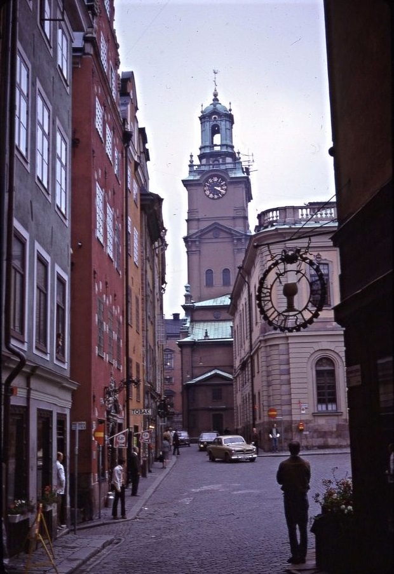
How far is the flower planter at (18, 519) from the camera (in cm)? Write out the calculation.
Opposite edges: (7, 518), (29, 517)
Physical span ~ 35.8 cm
Span in the image = sqrt((29 - 7)**2 + (518 - 517)**2) = 22 px
Focal length ~ 830 px
Distance = focal length * physical span / span in the image = 830 * 35.8 / 22 = 1350.6 cm
